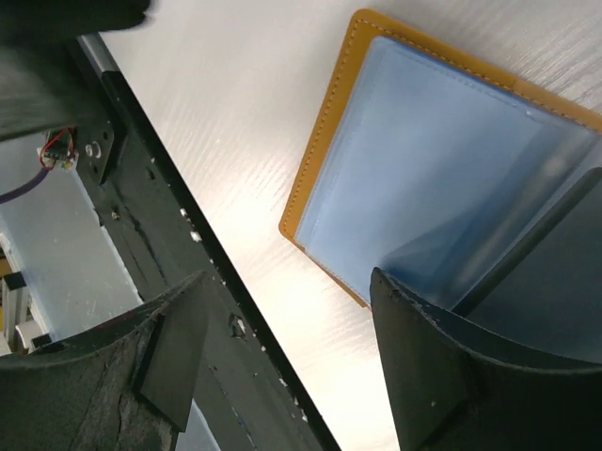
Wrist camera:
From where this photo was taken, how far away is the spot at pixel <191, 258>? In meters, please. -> 0.251
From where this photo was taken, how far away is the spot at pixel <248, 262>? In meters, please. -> 0.214
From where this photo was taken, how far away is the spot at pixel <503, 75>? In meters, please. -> 0.107
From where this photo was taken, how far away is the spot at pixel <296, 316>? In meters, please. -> 0.198
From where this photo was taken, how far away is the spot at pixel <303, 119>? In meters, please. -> 0.162
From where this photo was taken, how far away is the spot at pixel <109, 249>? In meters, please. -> 0.336
